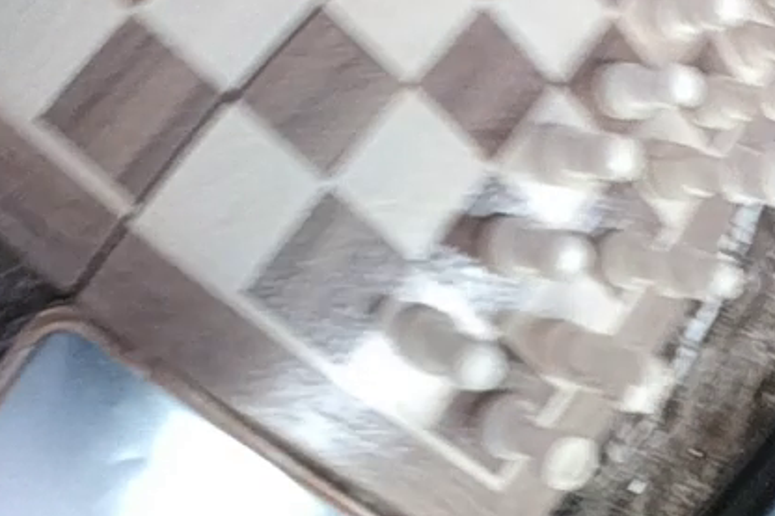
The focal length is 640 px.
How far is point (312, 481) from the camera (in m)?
0.16
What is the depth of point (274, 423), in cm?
14.4
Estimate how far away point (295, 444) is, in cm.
14.7
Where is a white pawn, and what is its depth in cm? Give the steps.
Position in the image: (423, 332)
Edge pixels: (433, 373), (456, 326)
Size in the image = sqrt((456 - 433)^2 + (373 - 326)^2) = 52 px
True size ≈ 1.2 cm
Distance from the camera = focal length * true size / size in the image = 640 * 1.2 / 52 = 14.8 cm
